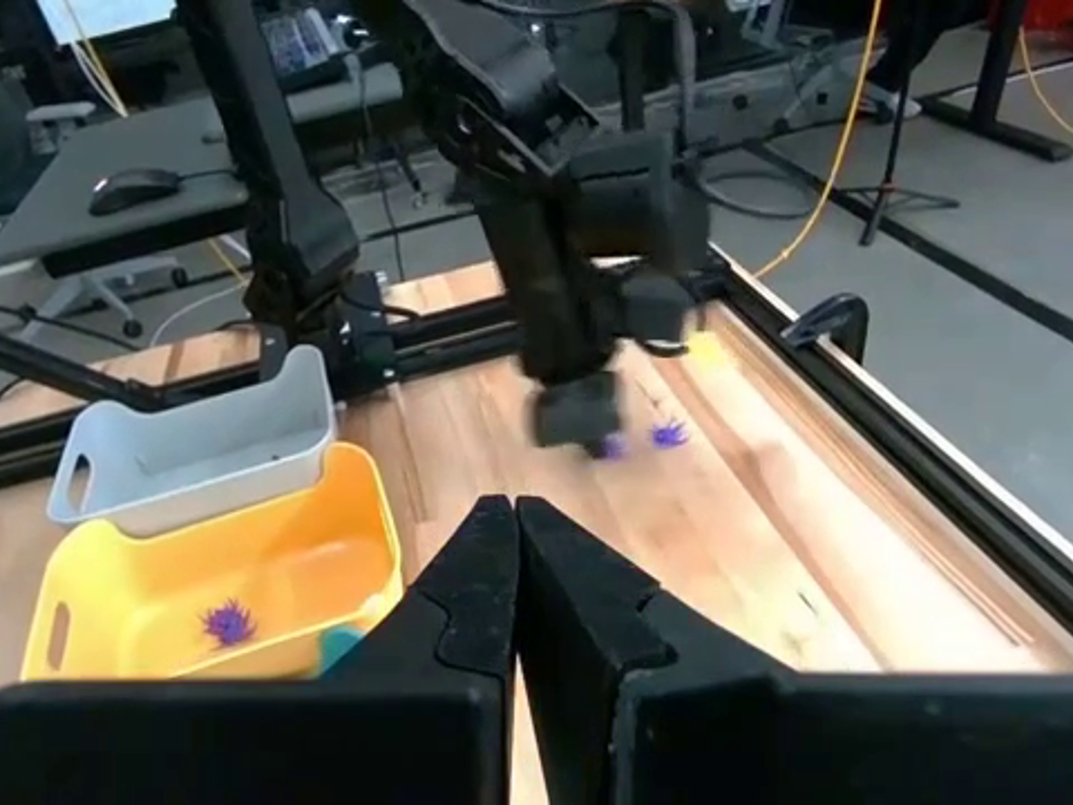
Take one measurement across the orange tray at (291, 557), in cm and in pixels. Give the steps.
True size ≈ 21.7 cm
Edge pixels: (25, 654), (394, 536)
Size in the image = √((394 − 25)² + (654 − 536)²) = 387 px
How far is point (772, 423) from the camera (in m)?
0.525
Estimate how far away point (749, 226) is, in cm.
246.7
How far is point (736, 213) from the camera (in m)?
2.556
